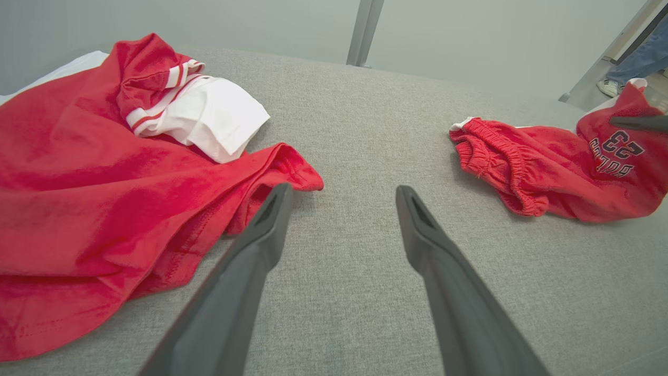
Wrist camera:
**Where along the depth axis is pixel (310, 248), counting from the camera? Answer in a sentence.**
Pixel (310, 248) is at a depth of 199 mm.

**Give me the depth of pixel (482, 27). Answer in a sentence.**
The distance between the camera and pixel (482, 27) comes out to 701 mm.

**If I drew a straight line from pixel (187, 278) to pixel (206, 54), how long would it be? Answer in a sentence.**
The actual distance between pixel (187, 278) and pixel (206, 54) is close to 327 mm.

